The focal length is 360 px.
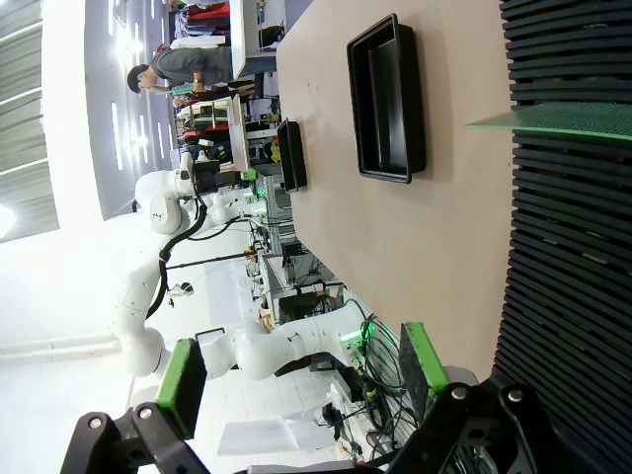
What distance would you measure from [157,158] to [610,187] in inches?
319.42

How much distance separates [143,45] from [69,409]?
6410 millimetres

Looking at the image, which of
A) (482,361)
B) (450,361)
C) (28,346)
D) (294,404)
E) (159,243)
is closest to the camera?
(482,361)

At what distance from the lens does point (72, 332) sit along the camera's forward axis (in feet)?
12.931

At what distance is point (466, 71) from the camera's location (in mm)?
283

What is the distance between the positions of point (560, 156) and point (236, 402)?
12.267 feet

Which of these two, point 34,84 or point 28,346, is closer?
point 34,84

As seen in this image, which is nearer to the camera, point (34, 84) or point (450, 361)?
point (450, 361)

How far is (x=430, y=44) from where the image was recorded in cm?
32.1

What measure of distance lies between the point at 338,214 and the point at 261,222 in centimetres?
202.6

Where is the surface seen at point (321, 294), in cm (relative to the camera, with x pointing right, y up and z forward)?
(2.7, -42.2, 297.1)

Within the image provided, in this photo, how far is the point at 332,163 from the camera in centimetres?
68.4

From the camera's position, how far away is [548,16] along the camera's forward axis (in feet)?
0.533

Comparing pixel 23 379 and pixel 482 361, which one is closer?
pixel 482 361

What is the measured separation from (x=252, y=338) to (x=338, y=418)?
20.62 inches

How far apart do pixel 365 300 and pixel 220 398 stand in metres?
3.372

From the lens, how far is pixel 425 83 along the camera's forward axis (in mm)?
350

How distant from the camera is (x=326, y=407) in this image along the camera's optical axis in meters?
1.309

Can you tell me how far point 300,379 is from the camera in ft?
12.054

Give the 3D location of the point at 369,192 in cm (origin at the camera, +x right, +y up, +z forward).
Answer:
(8.0, 8.0, 54.5)

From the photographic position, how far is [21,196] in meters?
3.271

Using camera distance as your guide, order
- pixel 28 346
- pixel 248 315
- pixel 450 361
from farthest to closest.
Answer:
pixel 28 346, pixel 248 315, pixel 450 361

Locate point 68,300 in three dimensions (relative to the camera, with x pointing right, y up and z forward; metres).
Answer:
(-3.239, -0.733, 3.823)
